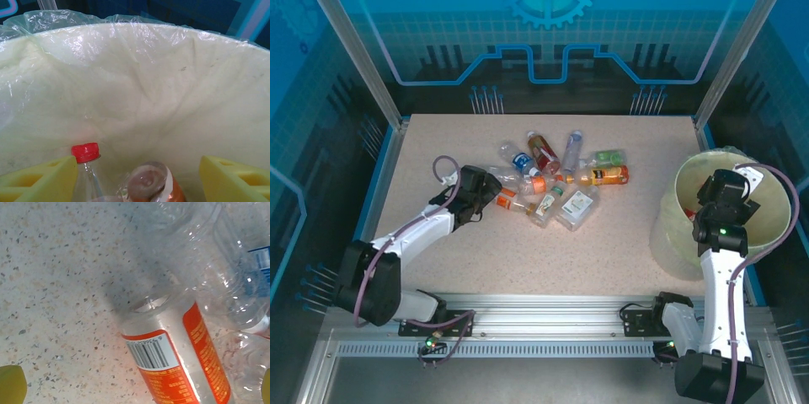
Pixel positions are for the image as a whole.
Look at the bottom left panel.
- Teleop check — nudging the hand 2 centimeters forward, would it still be short of the orange-labelled bottle seen at <179, 372>? Answer in JSON.
- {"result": true}
- So if I just push forward from here, do I pass within 3 centimeters of the orange-labelled bottle seen at <179, 372>? Answer in JSON.
- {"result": false}
